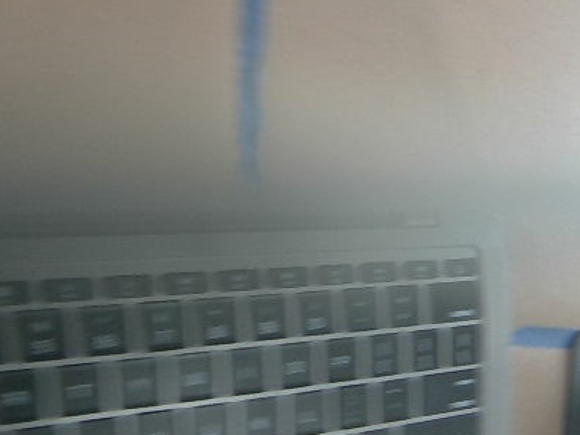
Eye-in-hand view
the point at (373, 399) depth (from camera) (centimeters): 27.3
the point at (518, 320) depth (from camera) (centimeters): 30.3
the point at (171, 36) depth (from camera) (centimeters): 23.2
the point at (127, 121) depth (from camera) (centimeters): 22.8
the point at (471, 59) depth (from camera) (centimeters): 28.2
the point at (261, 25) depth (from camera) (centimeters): 24.4
